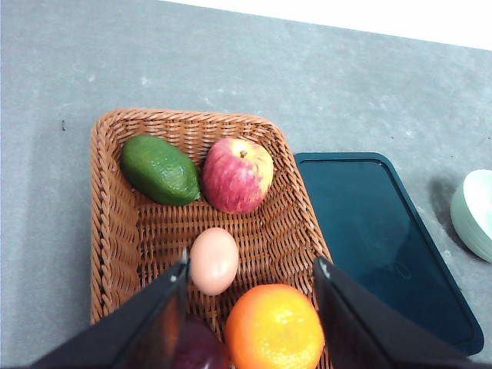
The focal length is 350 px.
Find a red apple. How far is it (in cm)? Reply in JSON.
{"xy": [237, 174], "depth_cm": 32.5}
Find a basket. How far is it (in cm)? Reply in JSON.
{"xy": [104, 192], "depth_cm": 28.9}
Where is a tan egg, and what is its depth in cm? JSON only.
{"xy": [213, 261], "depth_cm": 29.8}
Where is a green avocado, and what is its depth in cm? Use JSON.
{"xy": [159, 168], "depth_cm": 32.2}
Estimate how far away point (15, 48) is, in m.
0.436
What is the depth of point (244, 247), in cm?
36.0
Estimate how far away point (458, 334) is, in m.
0.382
